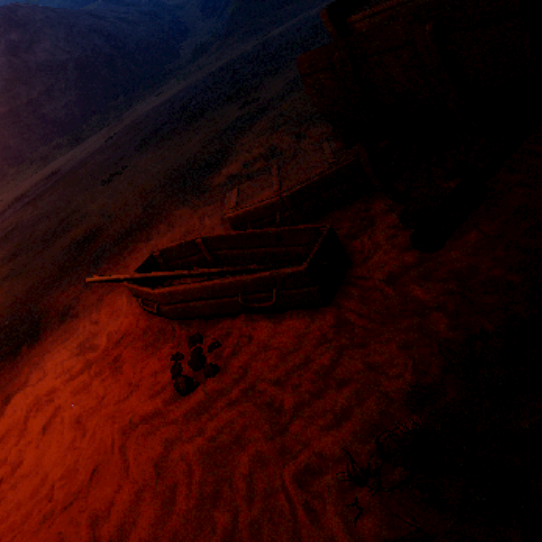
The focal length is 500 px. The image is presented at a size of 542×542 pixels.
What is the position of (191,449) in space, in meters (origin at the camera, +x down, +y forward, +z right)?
(0.99, 2.97, -0.47)

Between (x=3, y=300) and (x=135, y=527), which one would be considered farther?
(x=3, y=300)

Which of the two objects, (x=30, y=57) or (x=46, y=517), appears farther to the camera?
(x=30, y=57)

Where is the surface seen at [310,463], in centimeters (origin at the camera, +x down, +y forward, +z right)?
(88, 257, 16)

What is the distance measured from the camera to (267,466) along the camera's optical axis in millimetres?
2675

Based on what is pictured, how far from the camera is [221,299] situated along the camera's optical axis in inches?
150

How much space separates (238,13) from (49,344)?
77.1ft

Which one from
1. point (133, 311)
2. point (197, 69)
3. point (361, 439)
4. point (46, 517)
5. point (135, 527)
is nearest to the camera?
point (361, 439)

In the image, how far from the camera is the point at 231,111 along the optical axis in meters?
10.2

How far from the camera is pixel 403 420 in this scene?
101 inches

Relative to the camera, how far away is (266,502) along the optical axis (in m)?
2.52

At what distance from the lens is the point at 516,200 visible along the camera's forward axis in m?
3.45

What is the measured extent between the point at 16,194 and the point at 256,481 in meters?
18.8

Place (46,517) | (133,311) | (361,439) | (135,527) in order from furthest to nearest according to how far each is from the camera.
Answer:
(133,311), (46,517), (135,527), (361,439)

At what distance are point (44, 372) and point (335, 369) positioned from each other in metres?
3.02

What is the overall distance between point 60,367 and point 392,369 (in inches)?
123

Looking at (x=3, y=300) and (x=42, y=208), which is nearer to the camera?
(x=3, y=300)

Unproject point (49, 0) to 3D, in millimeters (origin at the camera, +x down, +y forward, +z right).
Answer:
(-32736, 53269, -26714)

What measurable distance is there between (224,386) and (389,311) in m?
1.12

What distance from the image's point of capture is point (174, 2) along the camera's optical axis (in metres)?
41.5

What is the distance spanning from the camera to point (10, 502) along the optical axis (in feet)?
10.9

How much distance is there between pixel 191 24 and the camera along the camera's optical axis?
36.0 meters

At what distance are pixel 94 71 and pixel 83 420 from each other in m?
29.2
